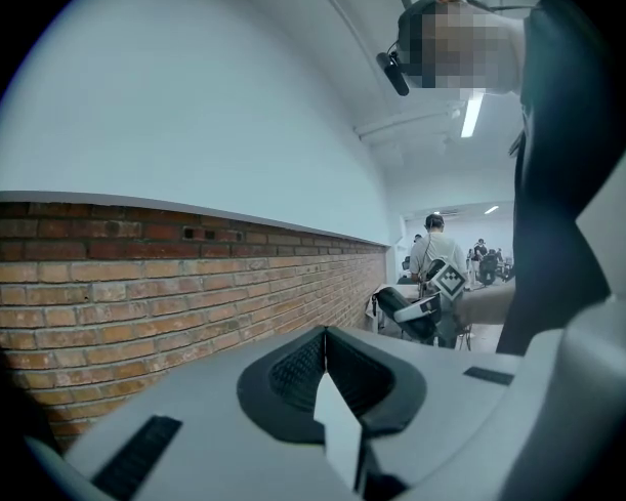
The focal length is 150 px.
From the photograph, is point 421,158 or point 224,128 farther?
point 421,158

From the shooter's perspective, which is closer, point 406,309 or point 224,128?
point 406,309

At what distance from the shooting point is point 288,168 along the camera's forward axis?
0.665m

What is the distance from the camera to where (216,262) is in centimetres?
52.6

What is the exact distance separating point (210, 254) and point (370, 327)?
6.995 feet

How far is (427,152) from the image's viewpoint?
2.256 m

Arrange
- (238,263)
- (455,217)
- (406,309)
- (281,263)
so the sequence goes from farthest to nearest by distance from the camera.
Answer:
(455,217) → (281,263) → (238,263) → (406,309)

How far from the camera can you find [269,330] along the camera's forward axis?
2.246ft

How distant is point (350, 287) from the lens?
57.73 inches

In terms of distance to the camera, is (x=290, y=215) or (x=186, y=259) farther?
(x=290, y=215)

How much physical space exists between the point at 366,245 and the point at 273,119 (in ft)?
5.647

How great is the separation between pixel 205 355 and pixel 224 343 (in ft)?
0.282

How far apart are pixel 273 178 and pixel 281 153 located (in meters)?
0.155

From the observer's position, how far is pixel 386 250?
116.65 inches

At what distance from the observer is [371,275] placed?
2.050 metres

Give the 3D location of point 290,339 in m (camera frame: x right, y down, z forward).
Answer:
(-0.014, 0.056, 0.088)

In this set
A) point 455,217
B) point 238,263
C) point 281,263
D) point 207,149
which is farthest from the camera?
point 455,217

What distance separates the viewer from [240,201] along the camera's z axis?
474 millimetres

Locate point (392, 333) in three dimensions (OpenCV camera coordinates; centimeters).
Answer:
(125.5, 131.9, 209.9)

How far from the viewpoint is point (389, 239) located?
2.761 metres

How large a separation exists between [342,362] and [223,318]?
59.7 cm

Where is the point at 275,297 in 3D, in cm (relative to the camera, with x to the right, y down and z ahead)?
(-18.7, 23.1, 73.4)

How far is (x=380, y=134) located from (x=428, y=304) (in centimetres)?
224.8
